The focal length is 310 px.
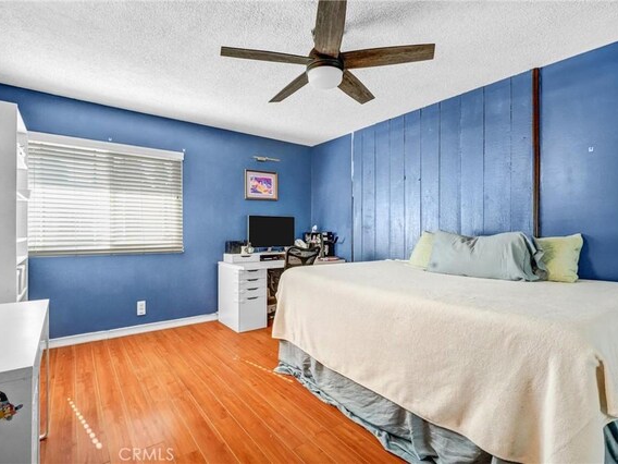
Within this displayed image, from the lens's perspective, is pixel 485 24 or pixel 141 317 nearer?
pixel 485 24

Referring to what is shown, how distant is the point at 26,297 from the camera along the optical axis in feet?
9.00

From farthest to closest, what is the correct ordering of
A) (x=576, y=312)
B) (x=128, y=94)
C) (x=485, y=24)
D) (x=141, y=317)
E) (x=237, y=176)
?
1. (x=237, y=176)
2. (x=141, y=317)
3. (x=128, y=94)
4. (x=485, y=24)
5. (x=576, y=312)

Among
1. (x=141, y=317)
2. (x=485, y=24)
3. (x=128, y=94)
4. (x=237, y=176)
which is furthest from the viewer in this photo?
(x=237, y=176)

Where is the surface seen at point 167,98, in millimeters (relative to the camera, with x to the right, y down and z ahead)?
(-1437, -1345, 3129)

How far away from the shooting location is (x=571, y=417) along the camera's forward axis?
43.6 inches

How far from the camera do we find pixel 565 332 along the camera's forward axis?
119 cm

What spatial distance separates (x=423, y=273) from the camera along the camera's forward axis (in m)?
2.60

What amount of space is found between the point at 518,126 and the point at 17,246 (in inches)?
162

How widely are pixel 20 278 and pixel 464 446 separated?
3.21 m

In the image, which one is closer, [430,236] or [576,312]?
[576,312]

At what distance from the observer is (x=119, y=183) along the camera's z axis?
11.2 feet

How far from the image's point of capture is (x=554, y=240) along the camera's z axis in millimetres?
2369

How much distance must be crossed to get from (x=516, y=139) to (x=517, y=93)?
0.39 metres

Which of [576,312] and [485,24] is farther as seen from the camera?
[485,24]

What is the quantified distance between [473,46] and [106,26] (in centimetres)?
250

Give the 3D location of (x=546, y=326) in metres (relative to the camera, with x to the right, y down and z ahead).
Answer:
(0.93, 0.37, 1.25)

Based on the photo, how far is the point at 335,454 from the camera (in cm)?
166

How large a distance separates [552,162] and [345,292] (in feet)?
6.46

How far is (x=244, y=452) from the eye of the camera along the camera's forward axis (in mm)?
1672

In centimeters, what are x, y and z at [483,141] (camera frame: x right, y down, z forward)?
(162, -84, 295)

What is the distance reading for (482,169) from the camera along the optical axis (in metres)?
2.97

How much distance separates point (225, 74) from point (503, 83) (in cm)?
242
